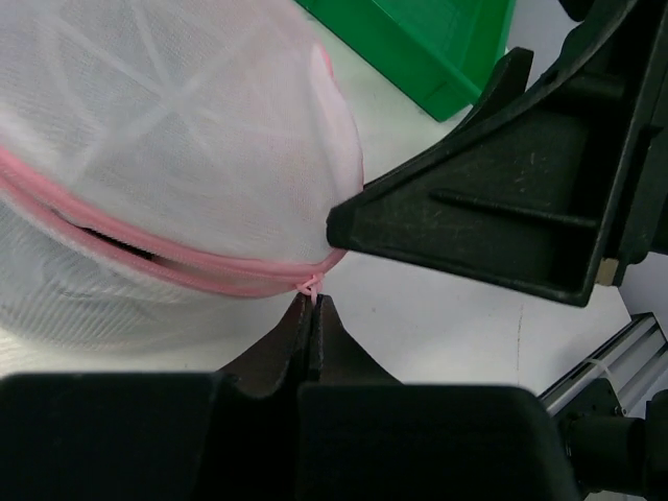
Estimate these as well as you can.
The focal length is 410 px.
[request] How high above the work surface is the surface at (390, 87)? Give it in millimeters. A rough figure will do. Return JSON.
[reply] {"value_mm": 0}
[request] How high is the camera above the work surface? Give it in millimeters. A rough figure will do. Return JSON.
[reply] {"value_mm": 266}
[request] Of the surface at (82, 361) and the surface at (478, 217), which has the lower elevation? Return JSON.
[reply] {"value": "surface at (82, 361)"}
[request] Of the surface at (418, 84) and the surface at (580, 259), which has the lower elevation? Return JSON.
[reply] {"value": "surface at (418, 84)"}
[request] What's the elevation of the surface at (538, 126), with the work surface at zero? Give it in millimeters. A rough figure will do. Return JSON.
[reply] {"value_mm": 207}
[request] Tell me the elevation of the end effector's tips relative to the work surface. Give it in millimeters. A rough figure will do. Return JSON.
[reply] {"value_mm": 136}
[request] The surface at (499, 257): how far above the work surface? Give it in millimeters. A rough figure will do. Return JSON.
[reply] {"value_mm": 186}
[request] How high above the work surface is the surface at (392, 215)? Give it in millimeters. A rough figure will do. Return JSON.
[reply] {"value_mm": 173}
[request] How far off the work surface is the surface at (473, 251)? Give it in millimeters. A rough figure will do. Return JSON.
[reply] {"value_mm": 182}
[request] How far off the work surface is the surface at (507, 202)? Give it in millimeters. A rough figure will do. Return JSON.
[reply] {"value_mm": 194}
